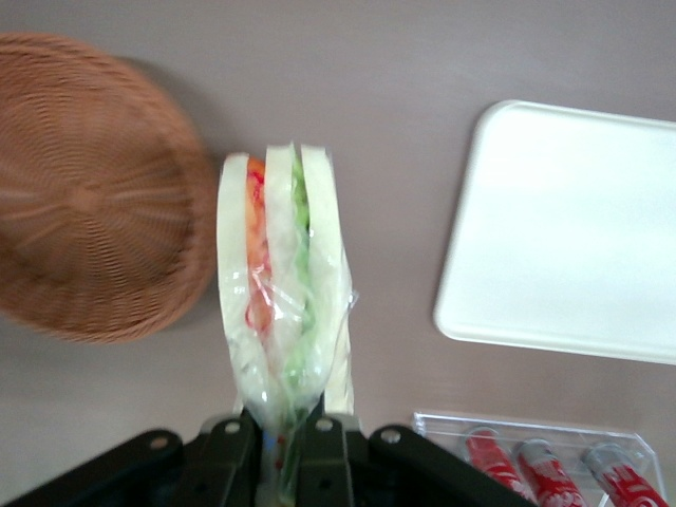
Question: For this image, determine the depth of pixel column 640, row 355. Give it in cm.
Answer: 49.9 cm

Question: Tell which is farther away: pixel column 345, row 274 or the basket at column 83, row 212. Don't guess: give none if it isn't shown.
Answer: The basket at column 83, row 212

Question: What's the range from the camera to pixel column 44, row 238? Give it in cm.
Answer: 43.3 cm

